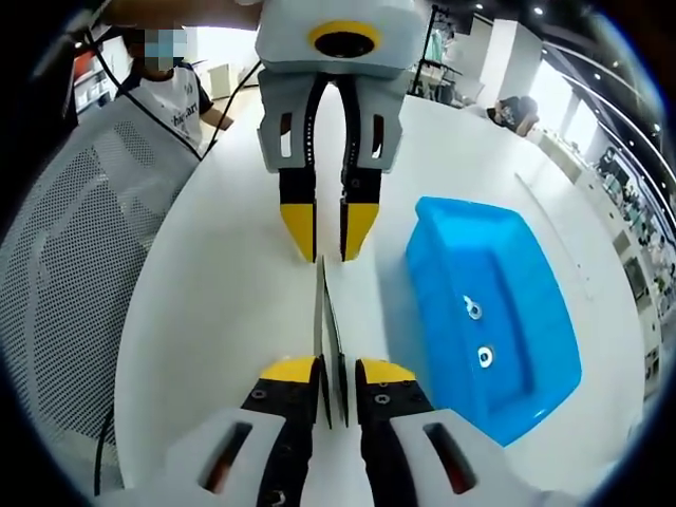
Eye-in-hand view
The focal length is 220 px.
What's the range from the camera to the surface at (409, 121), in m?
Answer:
The camera is 0.398 m from the surface at (409, 121).
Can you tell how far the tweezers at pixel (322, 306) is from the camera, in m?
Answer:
Roughly 0.154 m.
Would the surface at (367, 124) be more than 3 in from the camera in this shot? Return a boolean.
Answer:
True
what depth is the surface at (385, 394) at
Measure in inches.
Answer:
Roughly 2.8 in from the viewpoint.
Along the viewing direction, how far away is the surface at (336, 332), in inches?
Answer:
That's 5.7 in.
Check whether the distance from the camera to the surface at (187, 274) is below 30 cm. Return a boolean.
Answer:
True
